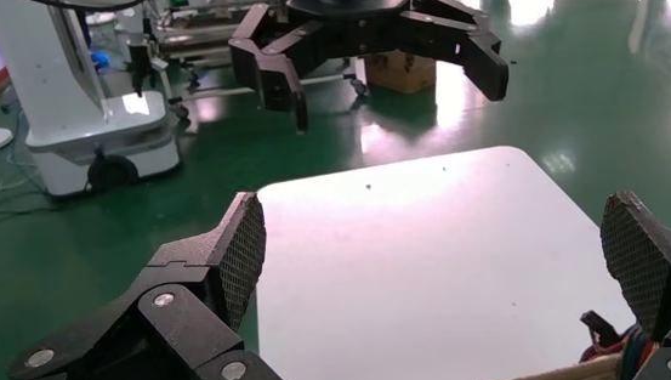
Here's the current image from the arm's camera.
Please determine whether the surface at column 552, row 64 is closer to the camera than the surface at column 210, row 176. (Y/N)
N
Estimate how far from the lens the surface at column 198, row 208 is.
7.1 feet
Need the farther of the surface at column 285, row 363 and the surface at column 367, row 73 from the camera.
The surface at column 367, row 73
distance camera the surface at column 663, row 34
10.6 feet
Where along the depth axis is the surface at column 13, row 318, counting from the camera?
5.8 feet
How far does the surface at column 198, row 208 sit from the surface at column 13, row 318?
2.2 feet
